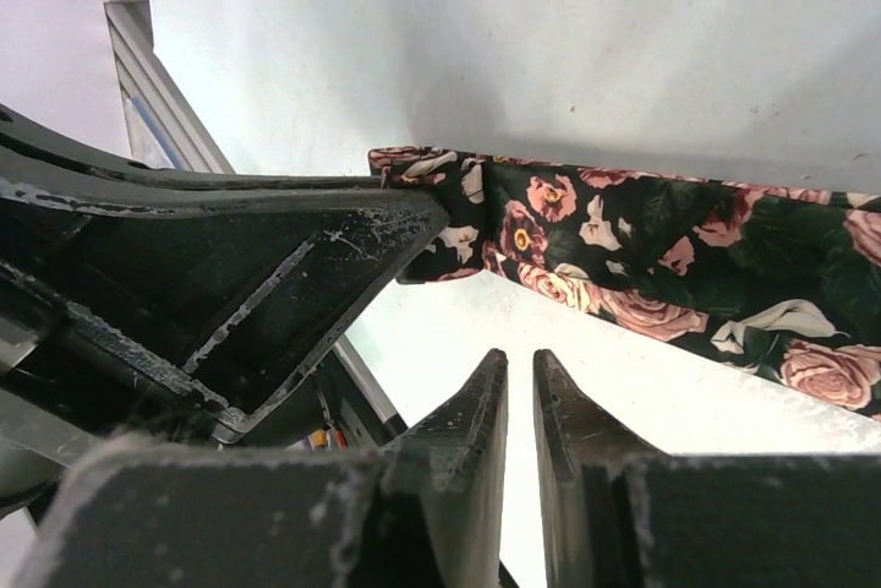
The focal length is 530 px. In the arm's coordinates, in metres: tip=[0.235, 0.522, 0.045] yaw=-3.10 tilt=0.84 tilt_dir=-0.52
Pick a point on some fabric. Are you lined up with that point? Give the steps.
Fabric: at (857, 294)
Where the gripper would land, going straight down: (590, 314)
Gap right in the image ~ 0.072 m
Gap up in the image ~ 0.037 m
Image right, in the arm's axes = (cos(yaw), sin(yaw)) = (cos(-3.10), sin(-3.10)) = (-0.999, -0.042)
Image up, in the arm's axes = (-sin(yaw), cos(yaw)) = (0.042, -0.999)
Move = gap right * image right + gap up * image up = 0.072 * (-0.999, -0.042) + 0.037 * (0.042, -0.999) = (-0.070, -0.040) m
Goal = tip + move = (0.235, 0.522) + (-0.070, -0.040) = (0.165, 0.482) m
Distance to move = sqrt((-0.070)**2 + (-0.040)**2) = 0.081 m
Lined up (within 0.02 m)? 0.081 >= 0.02, so no
